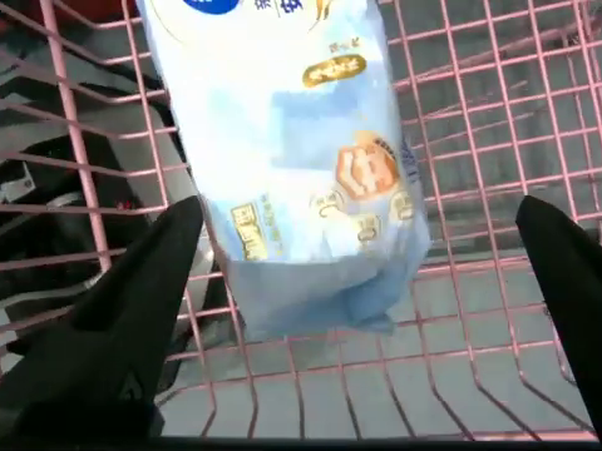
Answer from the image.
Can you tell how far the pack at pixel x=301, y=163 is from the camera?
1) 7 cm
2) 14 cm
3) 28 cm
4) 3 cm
2)

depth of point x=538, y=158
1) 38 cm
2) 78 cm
2)

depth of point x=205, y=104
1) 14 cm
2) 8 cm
1)

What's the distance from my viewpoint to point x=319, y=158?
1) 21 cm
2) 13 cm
2)

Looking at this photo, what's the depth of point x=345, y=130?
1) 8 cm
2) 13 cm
2)

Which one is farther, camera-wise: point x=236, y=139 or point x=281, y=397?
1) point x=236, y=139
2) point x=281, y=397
2)

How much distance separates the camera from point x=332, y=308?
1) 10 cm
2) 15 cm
2)

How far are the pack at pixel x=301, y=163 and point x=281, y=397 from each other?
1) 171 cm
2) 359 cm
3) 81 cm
3)

